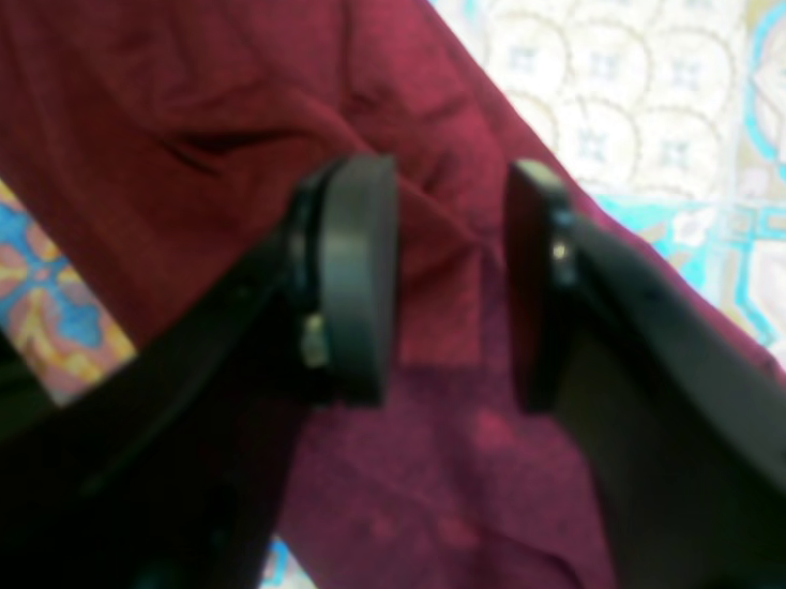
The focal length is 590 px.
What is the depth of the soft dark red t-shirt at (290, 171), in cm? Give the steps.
Actual size ≈ 14.8 cm
Edge pixels: (111, 311), (457, 41)
Apparent size = √((457 − 111)² + (311 − 41)²) = 439 px
Depth = focal length × actual size / apparent size = 590 × 14.8 / 439 = 19.9 cm
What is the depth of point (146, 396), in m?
0.064
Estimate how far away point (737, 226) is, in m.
0.199
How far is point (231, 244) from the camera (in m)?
0.195
